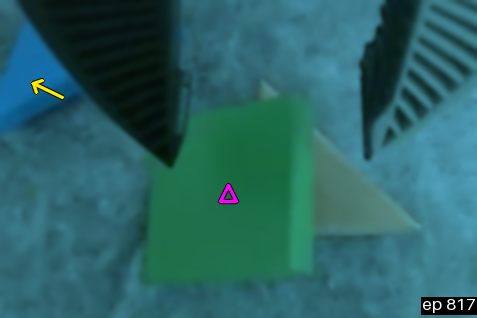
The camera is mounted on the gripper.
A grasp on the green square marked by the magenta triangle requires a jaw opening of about 3.4 centimeters.
